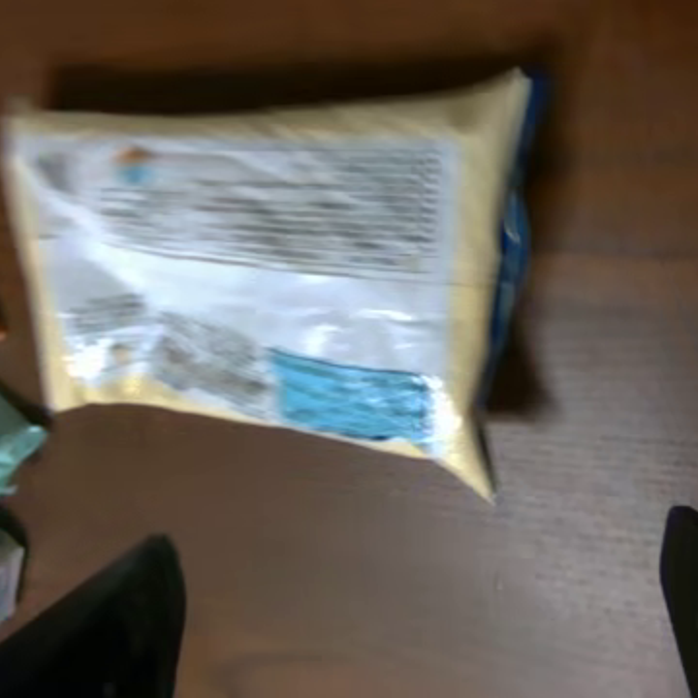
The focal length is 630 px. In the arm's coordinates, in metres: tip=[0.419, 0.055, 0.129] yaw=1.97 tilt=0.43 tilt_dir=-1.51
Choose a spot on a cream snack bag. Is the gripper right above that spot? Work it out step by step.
Cream snack bag: pixel (270, 253)
Where the gripper would land: (564, 344)
Offset right in the image ≈ -0.085 m
Offset up in the image ≈ 0.032 m
Image right, in the arm's axes = (cos(yaw), sin(yaw)) = (cos(1.97), sin(1.97)) = (-0.389, 0.921)
Image up, in the arm's axes = (-sin(yaw), cos(yaw)) = (-0.921, -0.389)
Move = offset right × image right + offset up × image up = -0.085 × (-0.389, 0.921) + 0.032 × (-0.921, -0.389) = (0.004, -0.091) m
New position = tip + move = (0.419, 0.055) + (0.004, -0.091) = (0.423, -0.036) m
Length of the move = √(0.004² + (-0.091)²) = 0.091 m
Lined up (within 0.02 m)? 0.091 ≥ 0.02, so no
